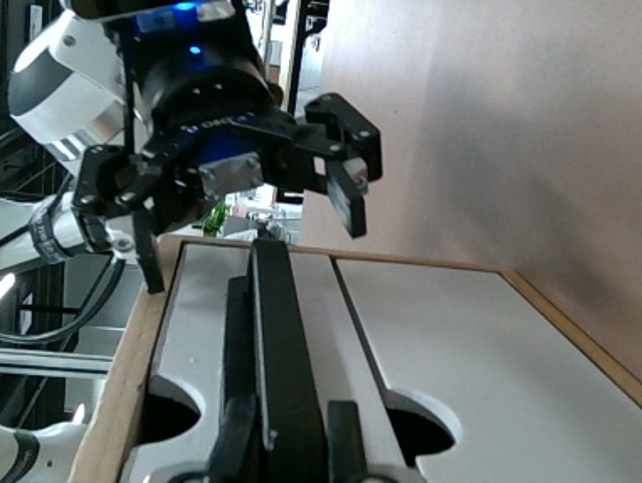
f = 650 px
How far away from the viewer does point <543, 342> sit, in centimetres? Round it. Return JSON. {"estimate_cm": 29}
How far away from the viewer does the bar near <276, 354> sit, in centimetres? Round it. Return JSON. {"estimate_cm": 17}
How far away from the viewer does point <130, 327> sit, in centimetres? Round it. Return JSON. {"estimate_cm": 25}
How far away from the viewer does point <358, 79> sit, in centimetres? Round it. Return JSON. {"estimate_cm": 92}
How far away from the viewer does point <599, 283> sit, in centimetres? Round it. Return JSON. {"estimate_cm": 30}
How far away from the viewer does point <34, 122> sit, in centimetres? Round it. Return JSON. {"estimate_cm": 42}
